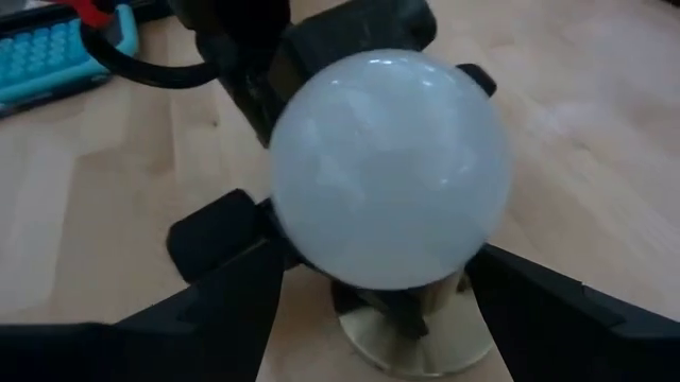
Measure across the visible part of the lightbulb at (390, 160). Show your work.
Physical span: about 6.0 cm
Edges: (390, 50), (390, 289)
Span in pixels = 289 - 50 = 239 px
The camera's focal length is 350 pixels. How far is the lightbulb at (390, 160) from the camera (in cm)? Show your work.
Depth = focal length * physical span / span in pixels = 350 * 6.0 / 239 = 8.8 cm
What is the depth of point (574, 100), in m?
0.286
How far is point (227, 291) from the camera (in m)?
0.070
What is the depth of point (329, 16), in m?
0.122
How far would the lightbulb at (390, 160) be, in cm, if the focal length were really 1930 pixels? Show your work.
Depth = focal length * physical span / span in pixels = 1930 * 6.0 / 239 = 48.5 cm
